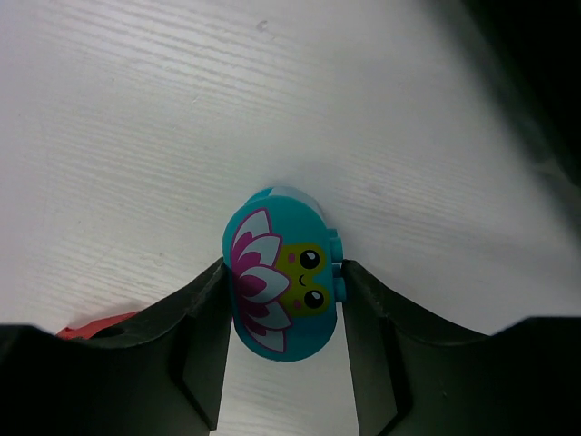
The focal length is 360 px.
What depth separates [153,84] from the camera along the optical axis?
0.494 ft

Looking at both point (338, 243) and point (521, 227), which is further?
point (521, 227)

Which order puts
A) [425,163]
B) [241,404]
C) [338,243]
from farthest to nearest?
1. [241,404]
2. [425,163]
3. [338,243]

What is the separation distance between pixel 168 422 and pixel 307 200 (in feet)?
0.30

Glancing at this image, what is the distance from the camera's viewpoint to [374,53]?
14.8 cm

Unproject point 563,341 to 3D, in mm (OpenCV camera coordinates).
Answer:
(25, 11, 32)

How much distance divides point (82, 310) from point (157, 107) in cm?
10.2

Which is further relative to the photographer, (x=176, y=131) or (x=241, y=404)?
(x=241, y=404)

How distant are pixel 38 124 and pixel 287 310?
0.13m

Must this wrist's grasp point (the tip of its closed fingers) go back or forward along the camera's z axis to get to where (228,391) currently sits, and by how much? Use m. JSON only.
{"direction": "forward", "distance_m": 0.028}

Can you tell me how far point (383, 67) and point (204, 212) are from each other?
0.10 meters

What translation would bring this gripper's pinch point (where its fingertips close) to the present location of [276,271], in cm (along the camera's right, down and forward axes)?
(-0.4, -0.1, -1.9)

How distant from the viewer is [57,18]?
0.15 metres

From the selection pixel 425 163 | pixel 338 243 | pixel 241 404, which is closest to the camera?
pixel 338 243

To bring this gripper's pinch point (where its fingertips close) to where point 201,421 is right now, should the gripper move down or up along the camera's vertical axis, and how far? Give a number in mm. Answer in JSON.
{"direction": "down", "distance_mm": 32}

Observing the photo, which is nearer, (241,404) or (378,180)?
(378,180)

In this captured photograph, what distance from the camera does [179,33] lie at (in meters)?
0.15

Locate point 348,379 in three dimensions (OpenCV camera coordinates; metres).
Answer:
(0.030, 0.080, 0.175)

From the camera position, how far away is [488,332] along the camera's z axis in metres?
0.17

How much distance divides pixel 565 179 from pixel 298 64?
127 millimetres

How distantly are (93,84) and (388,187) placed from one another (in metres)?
0.14

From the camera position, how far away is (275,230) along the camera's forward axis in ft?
0.42

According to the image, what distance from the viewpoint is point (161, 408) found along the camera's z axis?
0.219ft

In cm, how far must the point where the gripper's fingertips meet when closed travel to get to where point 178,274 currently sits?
5.4

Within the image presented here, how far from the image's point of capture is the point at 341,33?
147mm

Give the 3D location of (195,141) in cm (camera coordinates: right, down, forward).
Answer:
(-4.0, -3.3, 15.5)

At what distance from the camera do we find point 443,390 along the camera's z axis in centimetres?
5.3
